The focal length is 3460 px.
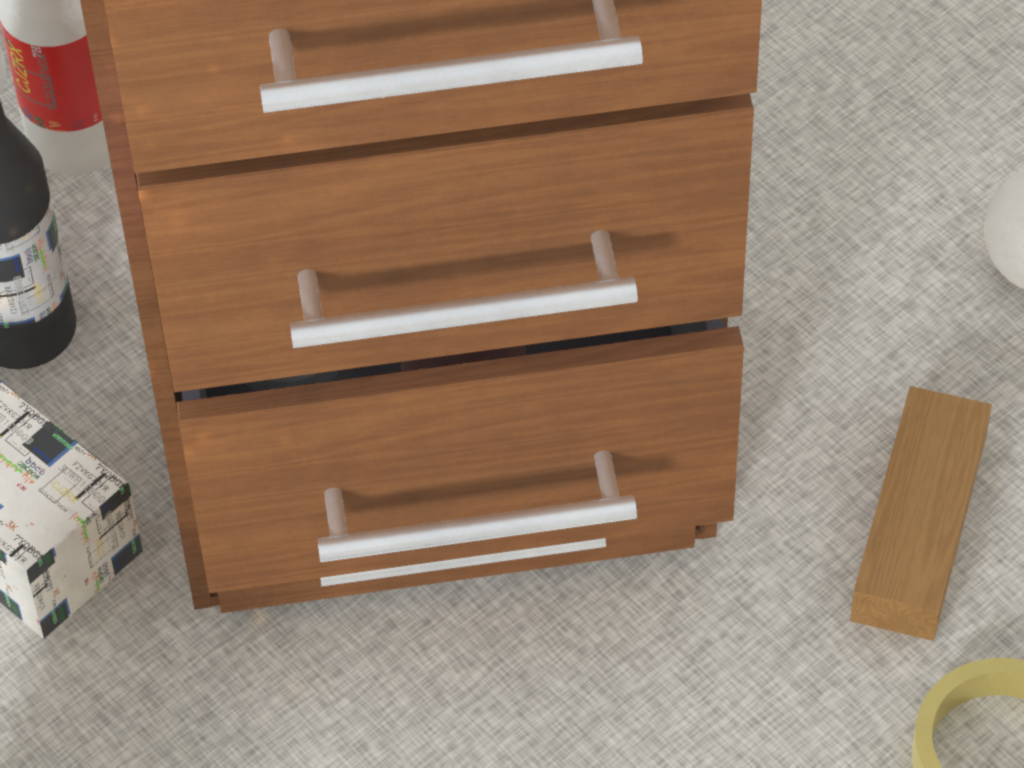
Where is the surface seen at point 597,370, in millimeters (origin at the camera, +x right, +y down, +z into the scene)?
(38, -6, 1539)

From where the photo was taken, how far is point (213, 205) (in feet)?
4.63

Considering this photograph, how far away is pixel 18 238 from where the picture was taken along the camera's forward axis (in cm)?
183.4

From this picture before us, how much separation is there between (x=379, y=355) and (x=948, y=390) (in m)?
0.49

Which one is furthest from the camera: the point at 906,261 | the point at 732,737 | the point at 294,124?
the point at 906,261

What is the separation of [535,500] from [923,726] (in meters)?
0.27

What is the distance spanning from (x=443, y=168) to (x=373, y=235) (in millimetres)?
50

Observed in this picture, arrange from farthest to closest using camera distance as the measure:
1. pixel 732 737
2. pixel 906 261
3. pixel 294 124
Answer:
pixel 906 261, pixel 732 737, pixel 294 124

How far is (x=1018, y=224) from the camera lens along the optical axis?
1.89m

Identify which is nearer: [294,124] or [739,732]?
[294,124]

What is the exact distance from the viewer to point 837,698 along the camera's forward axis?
1.80m

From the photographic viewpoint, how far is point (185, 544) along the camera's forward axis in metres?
1.78

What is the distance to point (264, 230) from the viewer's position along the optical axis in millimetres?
1431

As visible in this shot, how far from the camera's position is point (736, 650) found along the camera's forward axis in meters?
1.81

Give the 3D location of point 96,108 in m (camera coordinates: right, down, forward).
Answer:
(-0.236, -0.156, 1.964)

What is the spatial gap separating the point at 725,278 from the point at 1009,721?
1.286 feet

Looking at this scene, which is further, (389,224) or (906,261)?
(906,261)

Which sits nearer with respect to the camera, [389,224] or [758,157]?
[389,224]

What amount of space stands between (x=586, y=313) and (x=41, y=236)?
0.44 meters

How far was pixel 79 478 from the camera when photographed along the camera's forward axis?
5.915ft

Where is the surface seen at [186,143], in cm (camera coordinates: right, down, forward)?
(-12.9, -9.5, 137.3)

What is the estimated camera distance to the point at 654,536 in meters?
1.82

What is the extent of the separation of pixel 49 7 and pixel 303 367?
45.0cm
